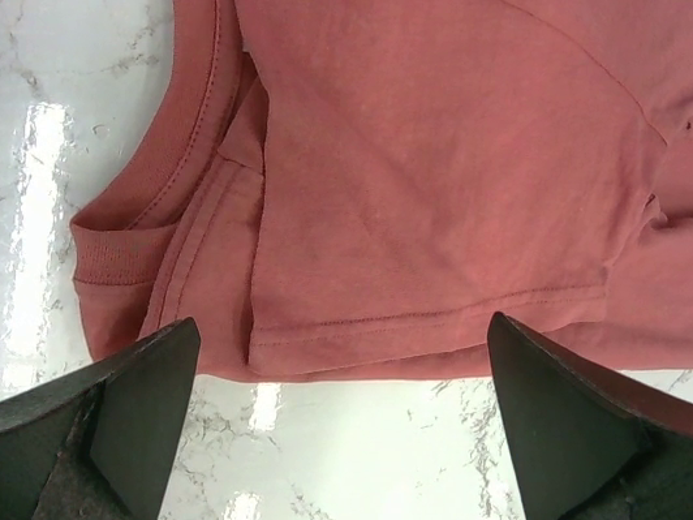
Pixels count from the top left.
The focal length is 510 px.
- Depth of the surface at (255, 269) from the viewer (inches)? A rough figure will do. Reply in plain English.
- Somewhere near 8 in.
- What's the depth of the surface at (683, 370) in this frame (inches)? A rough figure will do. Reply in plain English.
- Looks like 13 in.
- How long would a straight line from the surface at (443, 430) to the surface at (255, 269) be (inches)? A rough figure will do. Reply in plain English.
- Around 6 in, point to point.
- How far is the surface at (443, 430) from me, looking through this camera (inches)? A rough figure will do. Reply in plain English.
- Close to 11 in.
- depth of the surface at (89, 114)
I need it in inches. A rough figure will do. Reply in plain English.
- Approximately 7 in.
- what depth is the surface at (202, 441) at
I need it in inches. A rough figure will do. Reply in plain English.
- Its depth is about 9 in.
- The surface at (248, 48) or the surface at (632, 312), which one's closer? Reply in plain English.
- The surface at (248, 48) is nearer the lens.
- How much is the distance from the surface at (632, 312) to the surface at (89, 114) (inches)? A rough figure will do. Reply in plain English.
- I get 12 in.
